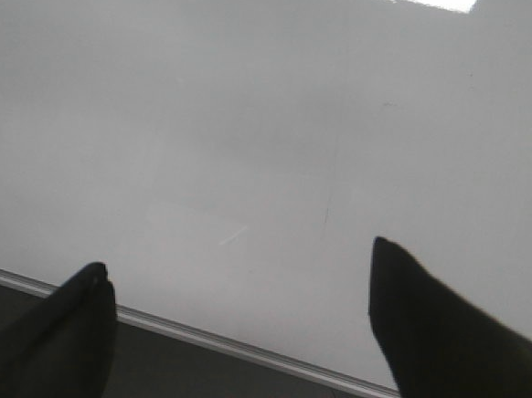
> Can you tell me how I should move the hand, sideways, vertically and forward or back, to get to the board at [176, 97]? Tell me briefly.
The move is 0.047 m to the left, 0.004 m up and 0.235 m forward.
